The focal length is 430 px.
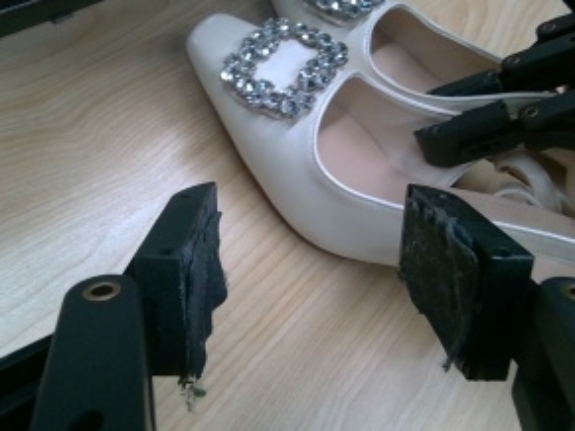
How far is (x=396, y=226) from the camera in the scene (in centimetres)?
17.3

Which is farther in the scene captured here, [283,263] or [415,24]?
[415,24]

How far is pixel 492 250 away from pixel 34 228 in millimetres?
153

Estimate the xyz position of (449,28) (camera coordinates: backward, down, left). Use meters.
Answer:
(-0.328, -0.142, -0.123)

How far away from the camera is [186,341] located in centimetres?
7.7

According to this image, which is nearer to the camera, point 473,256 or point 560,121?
point 473,256

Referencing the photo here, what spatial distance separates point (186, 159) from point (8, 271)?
8.4 cm

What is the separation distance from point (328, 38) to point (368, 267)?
0.362 ft

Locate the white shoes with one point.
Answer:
(323, 161)

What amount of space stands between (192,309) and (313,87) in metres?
0.124

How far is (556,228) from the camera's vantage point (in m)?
0.191

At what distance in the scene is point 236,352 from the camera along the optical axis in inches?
6.75

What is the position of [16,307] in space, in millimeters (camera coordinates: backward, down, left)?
(-144, 32, 94)

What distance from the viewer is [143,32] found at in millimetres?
208

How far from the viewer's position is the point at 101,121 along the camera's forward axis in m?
0.182

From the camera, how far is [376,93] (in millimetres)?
206

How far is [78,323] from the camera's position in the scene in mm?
62

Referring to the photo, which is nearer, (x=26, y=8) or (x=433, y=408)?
(x=26, y=8)
